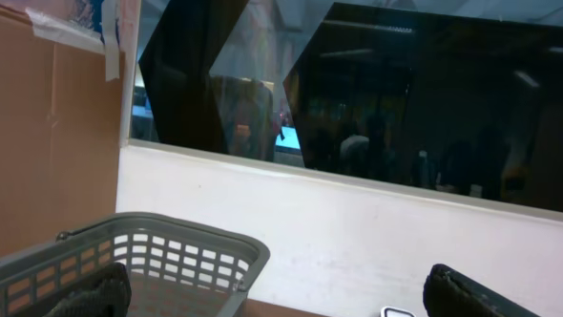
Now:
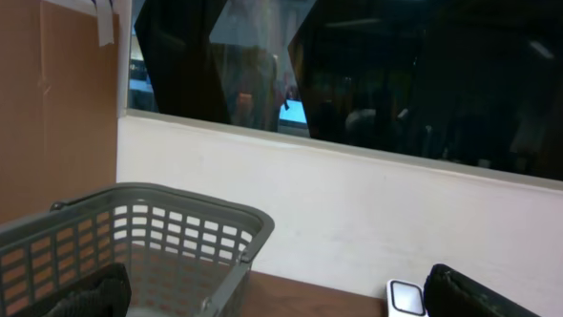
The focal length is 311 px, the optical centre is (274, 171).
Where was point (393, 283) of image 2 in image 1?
[387, 310]
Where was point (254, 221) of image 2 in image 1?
[250, 249]
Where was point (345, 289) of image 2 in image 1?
out of view
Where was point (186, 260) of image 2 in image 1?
[184, 288]
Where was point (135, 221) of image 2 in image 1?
[135, 249]
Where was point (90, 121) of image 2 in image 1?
[93, 152]
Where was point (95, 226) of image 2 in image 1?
[97, 255]
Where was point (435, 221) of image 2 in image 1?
[426, 249]
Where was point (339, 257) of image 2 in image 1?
[333, 284]
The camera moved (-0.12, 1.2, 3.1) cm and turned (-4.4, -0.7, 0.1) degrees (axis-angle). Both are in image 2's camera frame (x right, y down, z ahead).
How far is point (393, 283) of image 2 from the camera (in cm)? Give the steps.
Match in image 1: (387, 310)
Lens distortion: small
With the camera's turn undone = (387, 310) rotated by (4.4, 0.7, -0.1) degrees = (388, 283)
Shift in x = 388 - 393 = -5 px, too small to triangulate
Depth ≈ 72.8 cm
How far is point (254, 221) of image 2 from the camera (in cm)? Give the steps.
Match in image 1: (250, 249)
Lens distortion: small
With the camera's turn undone = (250, 249) rotated by (4.4, 0.7, -0.1) degrees = (254, 224)
Shift in y = 224 - 221 = 3 px, too small to triangulate
Depth ≈ 50.8 cm
